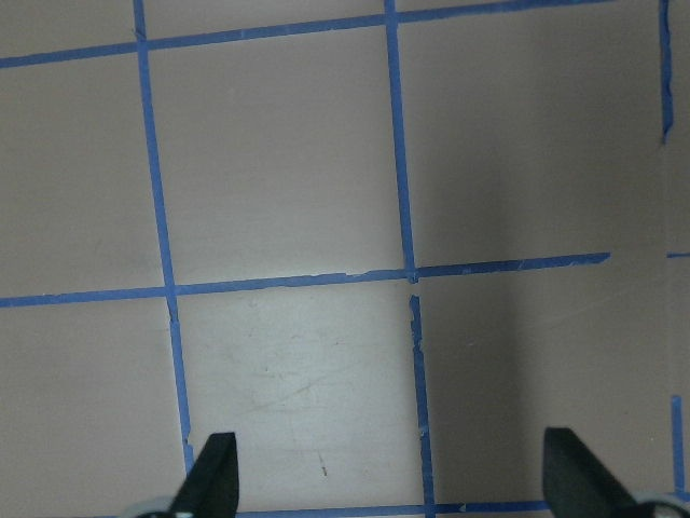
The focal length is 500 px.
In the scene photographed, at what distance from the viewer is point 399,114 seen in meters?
0.47

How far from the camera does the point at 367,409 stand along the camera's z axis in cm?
50.2

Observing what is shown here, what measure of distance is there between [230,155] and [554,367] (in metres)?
0.37

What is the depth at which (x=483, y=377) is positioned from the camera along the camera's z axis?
492mm

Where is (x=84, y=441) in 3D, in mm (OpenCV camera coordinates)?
(-282, 191, 526)

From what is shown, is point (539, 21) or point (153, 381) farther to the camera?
point (153, 381)

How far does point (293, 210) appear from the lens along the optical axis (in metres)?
0.49

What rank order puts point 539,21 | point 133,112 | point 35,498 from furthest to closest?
point 35,498 → point 133,112 → point 539,21

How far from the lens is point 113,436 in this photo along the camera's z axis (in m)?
0.52

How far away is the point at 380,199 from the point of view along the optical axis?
0.48m

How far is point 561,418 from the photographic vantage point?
491 millimetres

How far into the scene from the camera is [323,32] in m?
0.47

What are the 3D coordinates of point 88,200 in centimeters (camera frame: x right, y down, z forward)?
(-26.3, -5.8, 50.0)

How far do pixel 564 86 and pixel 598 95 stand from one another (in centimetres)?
3.2

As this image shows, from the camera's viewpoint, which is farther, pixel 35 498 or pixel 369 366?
pixel 35 498

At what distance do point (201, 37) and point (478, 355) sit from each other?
403mm

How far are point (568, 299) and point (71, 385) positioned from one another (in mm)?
507

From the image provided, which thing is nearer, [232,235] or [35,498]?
[232,235]

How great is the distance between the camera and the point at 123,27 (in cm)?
47.9

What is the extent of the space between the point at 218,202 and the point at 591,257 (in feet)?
1.18

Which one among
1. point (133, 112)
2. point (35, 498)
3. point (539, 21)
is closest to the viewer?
point (539, 21)

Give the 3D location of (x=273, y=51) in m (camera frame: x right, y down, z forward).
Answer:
(-0.075, -0.195, 0.472)

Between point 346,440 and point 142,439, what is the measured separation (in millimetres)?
212
